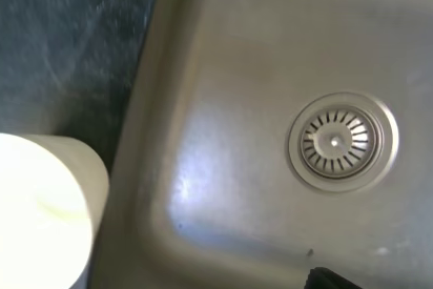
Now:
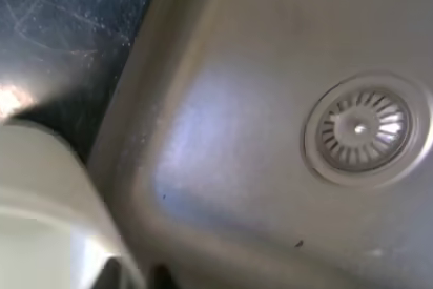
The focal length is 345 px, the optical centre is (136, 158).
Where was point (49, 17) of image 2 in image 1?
[79, 77]
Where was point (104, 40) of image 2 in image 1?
[114, 85]
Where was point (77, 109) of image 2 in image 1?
[102, 133]
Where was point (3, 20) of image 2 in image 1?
[50, 84]
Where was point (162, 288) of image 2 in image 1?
on the gripper
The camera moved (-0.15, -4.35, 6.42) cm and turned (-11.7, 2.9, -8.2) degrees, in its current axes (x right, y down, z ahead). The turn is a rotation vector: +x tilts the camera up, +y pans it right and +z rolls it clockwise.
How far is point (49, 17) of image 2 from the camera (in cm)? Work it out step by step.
Match in image 1: (79, 77)
Lens distortion: small
Without the rotation = (79, 77) rotated by (11.7, -2.9, 8.2) degrees = (74, -13)
Shift in y = -13 − 17 = -30 px
Pixels from centre = -13 − 158 = -171 px
Depth = (focal length × move down − pixels from centre × move ahead) ÷ shift = (345 × (-4.35) − (-171) × 6.42) ÷ (-30) = (-1500.75 − (-1097.82)) ÷ (-30) = -402.93 ÷ (-30) = 13.4 cm
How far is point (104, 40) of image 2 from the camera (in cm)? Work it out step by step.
Match in image 1: (114, 85)
Lens distortion: small
Without the rotation = (114, 85) rotated by (11.7, -2.9, 8.2) degrees = (111, 3)
Shift in y = 3 − 40 = -37 px
Pixels from centre = 3 − 158 = -155 px
Depth = (focal length × move down − pixels from centre × move ahead) ÷ shift = (345 × (-4.35) − (-155) × 6.42) ÷ (-37) = (-1500.75 − (-995.1)) ÷ (-37) = -505.65 ÷ (-37) = 13.7 cm
